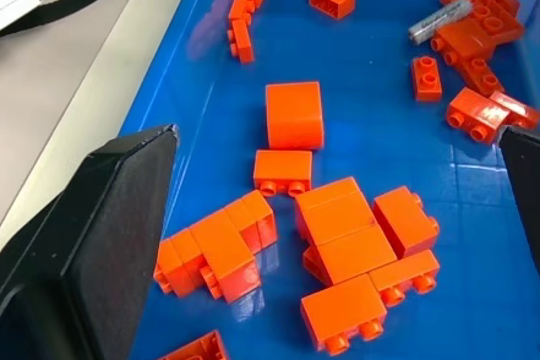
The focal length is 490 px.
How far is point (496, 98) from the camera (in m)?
0.276
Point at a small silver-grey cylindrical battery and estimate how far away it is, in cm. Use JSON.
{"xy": [451, 12], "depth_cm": 32.1}
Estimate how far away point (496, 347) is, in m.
0.204
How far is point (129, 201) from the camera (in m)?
0.075
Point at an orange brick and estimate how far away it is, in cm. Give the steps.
Location: (347, 309)
Endpoints: (308, 330), (381, 301)
Apparent size = sqrt((381 - 308)**2 + (330 - 301)**2) = 79 px
True size ~ 3.1 cm
Distance = focal length * true size / apparent size = 490 * 3.1 / 79 = 19.2 cm
